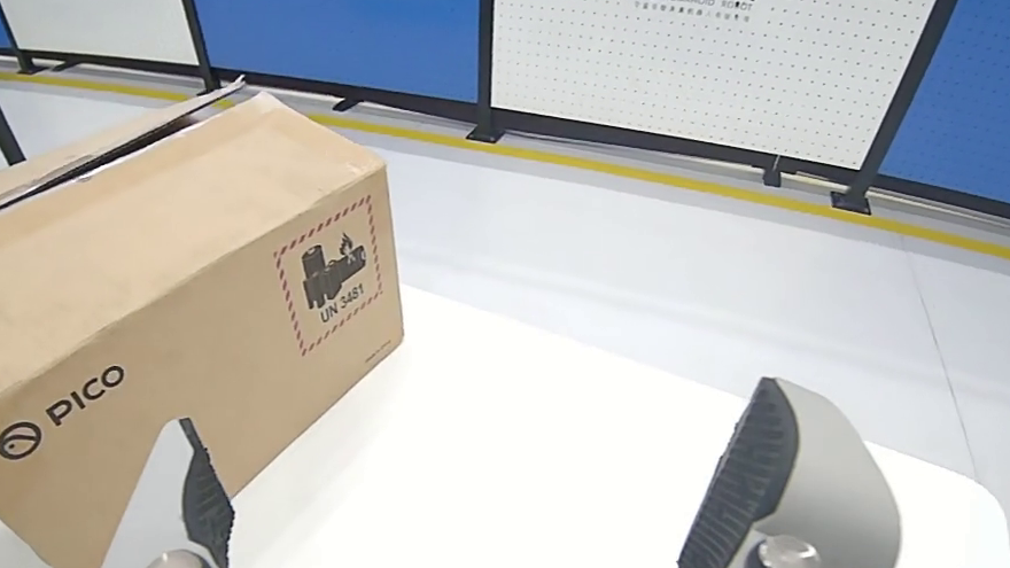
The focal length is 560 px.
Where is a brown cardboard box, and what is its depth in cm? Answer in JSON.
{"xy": [115, 286], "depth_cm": 27.8}
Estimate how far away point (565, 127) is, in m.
2.347
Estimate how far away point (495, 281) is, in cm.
161.6
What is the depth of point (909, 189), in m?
1.982
